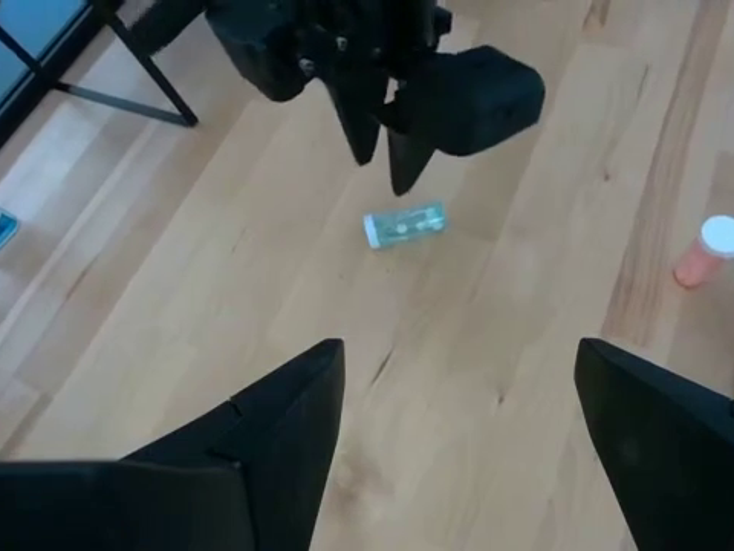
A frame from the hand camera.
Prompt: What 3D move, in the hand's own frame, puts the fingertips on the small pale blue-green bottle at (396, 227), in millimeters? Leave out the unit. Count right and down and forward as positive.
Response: -24, 43, 300

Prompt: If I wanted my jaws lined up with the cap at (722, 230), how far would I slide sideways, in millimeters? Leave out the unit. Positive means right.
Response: 182

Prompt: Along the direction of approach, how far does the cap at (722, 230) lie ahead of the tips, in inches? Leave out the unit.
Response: 7.9

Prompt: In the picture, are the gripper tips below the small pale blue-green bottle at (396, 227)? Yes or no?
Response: Yes.

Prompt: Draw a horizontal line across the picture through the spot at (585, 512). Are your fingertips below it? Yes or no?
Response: No.

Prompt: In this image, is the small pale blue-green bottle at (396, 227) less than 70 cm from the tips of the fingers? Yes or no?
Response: Yes.

